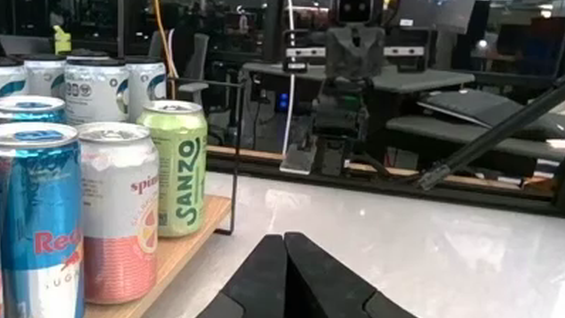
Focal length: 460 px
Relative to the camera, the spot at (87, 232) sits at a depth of 286mm.
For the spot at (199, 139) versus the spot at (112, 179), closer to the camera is the spot at (112, 179).
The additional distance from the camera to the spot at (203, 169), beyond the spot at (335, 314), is 349mm.
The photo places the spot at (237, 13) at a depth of 3347mm.
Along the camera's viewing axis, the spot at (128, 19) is 3340mm out.
